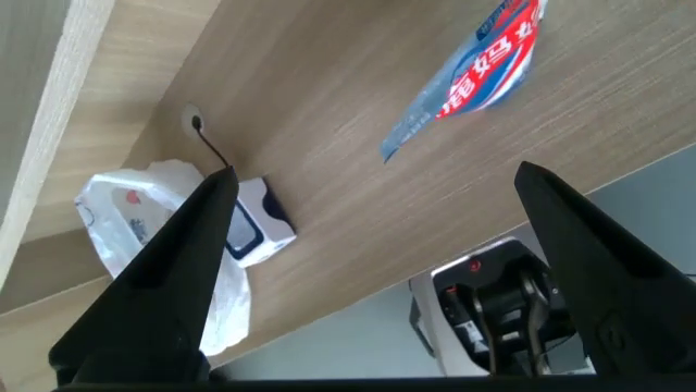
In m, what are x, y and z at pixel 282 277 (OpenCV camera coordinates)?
(-0.099, 0.126, 0.534)

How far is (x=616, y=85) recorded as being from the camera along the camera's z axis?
300mm

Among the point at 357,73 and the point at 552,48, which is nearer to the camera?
the point at 552,48

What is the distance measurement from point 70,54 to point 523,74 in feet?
1.227

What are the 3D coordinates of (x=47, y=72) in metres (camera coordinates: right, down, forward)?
(-0.230, -0.093, 0.267)

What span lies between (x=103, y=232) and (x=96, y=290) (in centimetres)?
42.2

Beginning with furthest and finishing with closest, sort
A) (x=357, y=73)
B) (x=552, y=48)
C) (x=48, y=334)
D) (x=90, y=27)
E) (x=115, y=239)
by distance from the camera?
1. (x=48, y=334)
2. (x=115, y=239)
3. (x=357, y=73)
4. (x=552, y=48)
5. (x=90, y=27)

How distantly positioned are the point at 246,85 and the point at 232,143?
92 mm

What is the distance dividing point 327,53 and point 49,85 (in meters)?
0.274

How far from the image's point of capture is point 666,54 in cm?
28.3

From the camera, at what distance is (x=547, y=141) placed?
13.02 inches

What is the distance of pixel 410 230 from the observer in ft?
1.356

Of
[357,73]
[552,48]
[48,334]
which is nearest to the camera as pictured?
[552,48]

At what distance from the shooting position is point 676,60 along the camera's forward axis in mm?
280

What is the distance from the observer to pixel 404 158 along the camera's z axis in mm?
402

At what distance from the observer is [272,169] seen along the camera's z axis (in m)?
0.509

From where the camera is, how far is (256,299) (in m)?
0.575

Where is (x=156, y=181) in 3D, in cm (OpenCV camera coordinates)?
(-30.2, -2.0, 55.4)

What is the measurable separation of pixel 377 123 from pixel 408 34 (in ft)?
0.326

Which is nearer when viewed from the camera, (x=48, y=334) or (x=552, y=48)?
(x=552, y=48)

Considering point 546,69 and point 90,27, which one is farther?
point 546,69

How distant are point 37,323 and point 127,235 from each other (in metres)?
0.424

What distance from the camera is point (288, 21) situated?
44.8 centimetres
